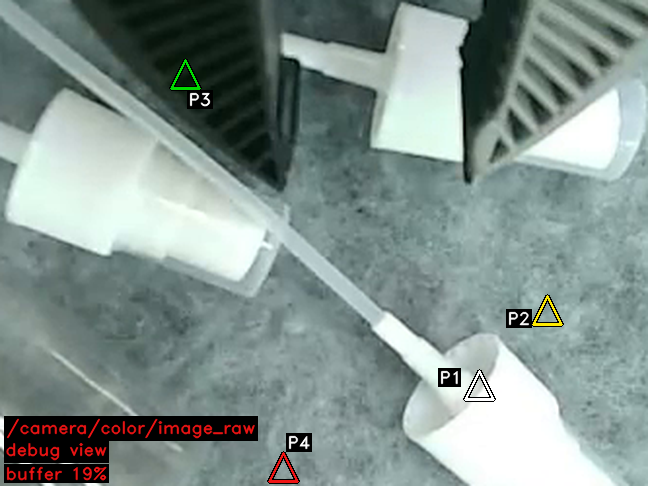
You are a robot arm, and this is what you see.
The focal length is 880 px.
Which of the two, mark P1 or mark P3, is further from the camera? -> Mark P1
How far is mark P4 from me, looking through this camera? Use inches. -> 7.3 inches
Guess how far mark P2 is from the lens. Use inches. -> 7.0 inches
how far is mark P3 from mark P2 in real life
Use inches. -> 3.9 inches
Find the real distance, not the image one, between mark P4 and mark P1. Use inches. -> 1.9 inches
